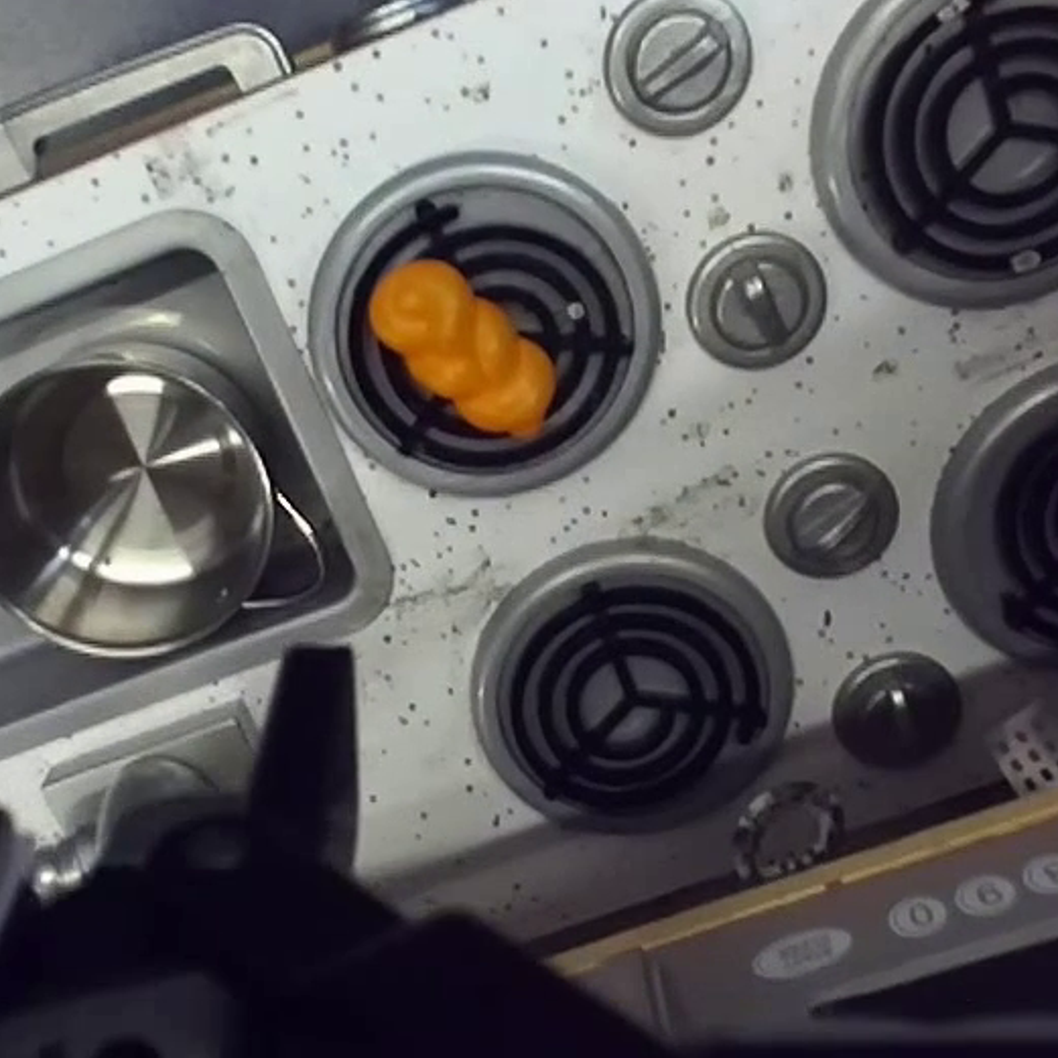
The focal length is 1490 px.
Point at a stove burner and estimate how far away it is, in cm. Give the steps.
Location: (1012, 139)
Edges: (958, 269), (1056, 6)
Apparent span = √((1056 - 958)² + (269 - 6)²) = 281 px
Real span ≈ 9.4 cm
Depth = focal length · real span / apparent span = 1490 · 9.4 / 281 = 49.8 cm
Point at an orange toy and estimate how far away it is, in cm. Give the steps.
Location: (480, 368)
Edges: (384, 278), (544, 422)
Apparent span = √((544 - 384)² + (422 - 278)²) = 215 px
Real span ≈ 7.7 cm
Depth = focal length · real span / apparent span = 1490 · 7.7 / 215 = 53.4 cm
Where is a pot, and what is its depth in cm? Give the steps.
Location: (118, 510)
Edges: (50, 369), (171, 651)
Apparent span = √((171 - 50)² + (651 - 369)²) = 307 px
Real span ≈ 12.4 cm
Depth = focal length · real span / apparent span = 1490 · 12.4 / 307 = 60.2 cm
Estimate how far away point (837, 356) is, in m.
0.571
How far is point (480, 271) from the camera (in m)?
0.548
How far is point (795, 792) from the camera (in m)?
0.630
